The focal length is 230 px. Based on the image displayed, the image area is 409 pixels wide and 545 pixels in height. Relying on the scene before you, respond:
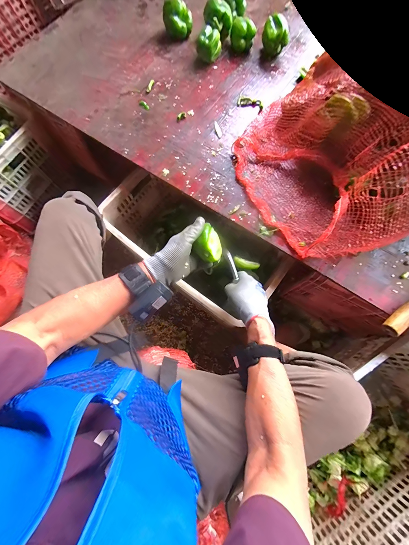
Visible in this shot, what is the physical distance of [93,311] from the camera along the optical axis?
343 mm

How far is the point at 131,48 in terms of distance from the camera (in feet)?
2.35

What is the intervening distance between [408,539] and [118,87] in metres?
1.30

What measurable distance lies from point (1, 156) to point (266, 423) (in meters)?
0.99

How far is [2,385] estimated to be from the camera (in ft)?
0.64

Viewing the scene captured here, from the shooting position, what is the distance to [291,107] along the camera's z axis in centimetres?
53.4

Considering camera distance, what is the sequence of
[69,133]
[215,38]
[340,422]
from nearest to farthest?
[340,422] → [215,38] → [69,133]

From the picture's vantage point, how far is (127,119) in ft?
2.04

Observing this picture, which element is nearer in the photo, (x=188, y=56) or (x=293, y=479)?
(x=293, y=479)

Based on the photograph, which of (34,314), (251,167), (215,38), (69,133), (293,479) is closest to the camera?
(293,479)

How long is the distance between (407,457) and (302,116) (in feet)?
3.08

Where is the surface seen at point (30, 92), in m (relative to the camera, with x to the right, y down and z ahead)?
(-0.508, -0.526, 0.666)

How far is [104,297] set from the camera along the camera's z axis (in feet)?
1.15

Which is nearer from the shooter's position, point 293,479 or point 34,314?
point 293,479

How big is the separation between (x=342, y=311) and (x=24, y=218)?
44.56 inches

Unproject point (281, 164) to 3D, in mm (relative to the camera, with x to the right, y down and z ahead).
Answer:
(190, -266, 562)

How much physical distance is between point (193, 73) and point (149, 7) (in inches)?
13.48

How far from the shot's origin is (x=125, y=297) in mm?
366

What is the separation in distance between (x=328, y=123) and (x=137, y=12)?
76.4 centimetres

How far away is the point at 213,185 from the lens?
1.851ft

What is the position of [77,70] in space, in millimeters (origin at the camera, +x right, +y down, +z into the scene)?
(-372, -590, 666)

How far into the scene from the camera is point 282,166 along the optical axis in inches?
22.13
